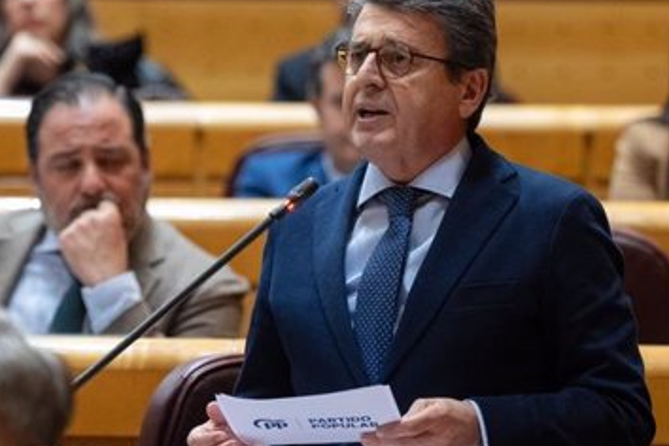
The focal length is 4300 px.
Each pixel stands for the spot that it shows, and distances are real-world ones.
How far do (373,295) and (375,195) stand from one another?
21cm

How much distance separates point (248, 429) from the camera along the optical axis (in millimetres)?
4911

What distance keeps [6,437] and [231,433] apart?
1.36m

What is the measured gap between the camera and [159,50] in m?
13.7

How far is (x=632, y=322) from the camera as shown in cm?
513

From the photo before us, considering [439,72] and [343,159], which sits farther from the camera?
[343,159]

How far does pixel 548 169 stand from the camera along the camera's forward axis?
390 inches

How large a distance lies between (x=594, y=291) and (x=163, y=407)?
823mm

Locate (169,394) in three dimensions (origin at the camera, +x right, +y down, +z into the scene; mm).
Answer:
(-219, 227, 5705)

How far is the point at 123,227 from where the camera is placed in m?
7.35

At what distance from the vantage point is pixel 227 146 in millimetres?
10096

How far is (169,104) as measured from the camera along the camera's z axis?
33.9 feet

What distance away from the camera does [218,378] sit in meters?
5.76

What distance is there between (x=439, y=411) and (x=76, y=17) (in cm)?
634

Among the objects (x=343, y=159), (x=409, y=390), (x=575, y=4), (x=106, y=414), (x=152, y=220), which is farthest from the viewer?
(x=575, y=4)

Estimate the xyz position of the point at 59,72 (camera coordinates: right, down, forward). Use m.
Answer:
(-0.68, -0.37, 10.60)

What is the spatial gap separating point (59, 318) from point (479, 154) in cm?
212

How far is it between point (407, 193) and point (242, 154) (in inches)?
170

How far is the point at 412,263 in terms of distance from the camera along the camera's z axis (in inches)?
207

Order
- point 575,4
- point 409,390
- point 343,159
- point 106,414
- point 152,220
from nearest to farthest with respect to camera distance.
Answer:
1. point 409,390
2. point 106,414
3. point 152,220
4. point 343,159
5. point 575,4

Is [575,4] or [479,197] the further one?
[575,4]

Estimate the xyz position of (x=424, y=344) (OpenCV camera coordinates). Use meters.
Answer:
(0.11, 0.15, 5.13)

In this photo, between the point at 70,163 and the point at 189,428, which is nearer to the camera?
the point at 189,428
